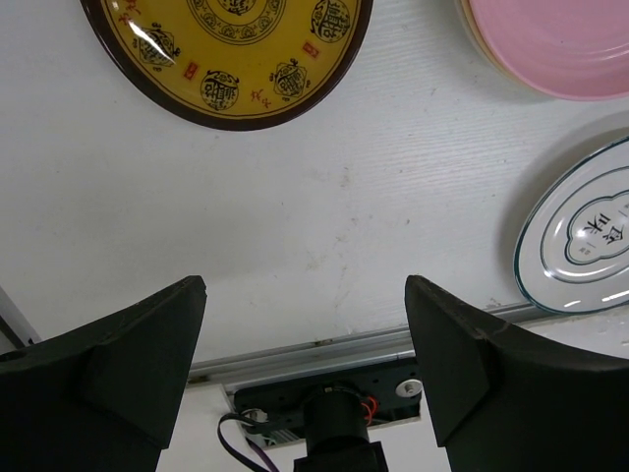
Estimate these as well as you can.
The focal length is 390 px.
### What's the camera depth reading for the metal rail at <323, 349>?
14.9 in.

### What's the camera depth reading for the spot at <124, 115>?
9.6 in.

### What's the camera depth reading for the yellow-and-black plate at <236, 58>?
8.8 in.

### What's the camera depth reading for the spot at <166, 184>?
10.6 in.

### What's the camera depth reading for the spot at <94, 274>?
12.0 in.

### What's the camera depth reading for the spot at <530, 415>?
2.4 in.

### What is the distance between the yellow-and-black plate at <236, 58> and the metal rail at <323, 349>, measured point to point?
10.6 in.

